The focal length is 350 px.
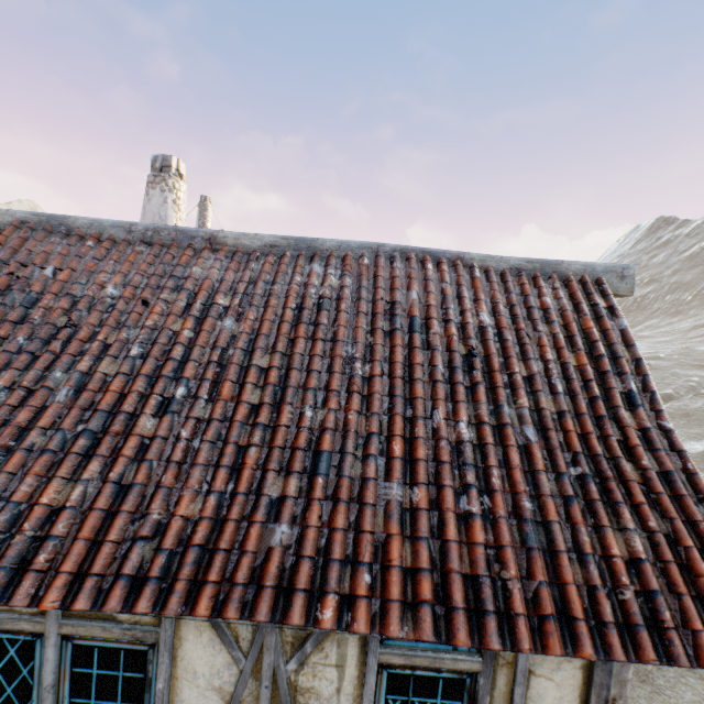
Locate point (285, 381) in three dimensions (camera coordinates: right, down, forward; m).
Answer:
(-0.65, 0.28, 3.42)

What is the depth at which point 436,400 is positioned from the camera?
335 centimetres

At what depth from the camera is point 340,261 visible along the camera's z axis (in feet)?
14.7

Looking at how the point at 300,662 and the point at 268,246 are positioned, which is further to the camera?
the point at 268,246

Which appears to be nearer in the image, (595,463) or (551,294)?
(595,463)

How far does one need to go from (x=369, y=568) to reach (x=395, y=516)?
40 centimetres

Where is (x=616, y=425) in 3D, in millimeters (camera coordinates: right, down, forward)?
(2510, 694, 3340)

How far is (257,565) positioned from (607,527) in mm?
2663

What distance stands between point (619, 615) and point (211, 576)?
2.81m

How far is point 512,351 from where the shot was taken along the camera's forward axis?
3.74 metres

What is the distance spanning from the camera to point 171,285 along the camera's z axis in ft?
13.3

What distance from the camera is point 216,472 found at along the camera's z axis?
2828 millimetres

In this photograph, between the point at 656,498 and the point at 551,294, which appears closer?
the point at 656,498

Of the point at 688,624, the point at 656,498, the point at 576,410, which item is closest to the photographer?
the point at 688,624

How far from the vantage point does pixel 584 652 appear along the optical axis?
2256 mm

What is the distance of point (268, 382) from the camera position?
336 centimetres

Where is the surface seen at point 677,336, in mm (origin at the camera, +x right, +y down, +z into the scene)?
(51078, -2506, 55312)

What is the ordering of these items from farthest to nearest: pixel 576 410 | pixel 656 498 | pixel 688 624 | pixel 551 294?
pixel 551 294, pixel 576 410, pixel 656 498, pixel 688 624

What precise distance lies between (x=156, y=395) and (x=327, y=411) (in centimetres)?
157

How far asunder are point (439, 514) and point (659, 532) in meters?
1.70

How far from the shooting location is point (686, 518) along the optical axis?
2.83 meters

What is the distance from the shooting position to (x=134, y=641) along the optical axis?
107 inches

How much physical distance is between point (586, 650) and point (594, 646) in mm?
107
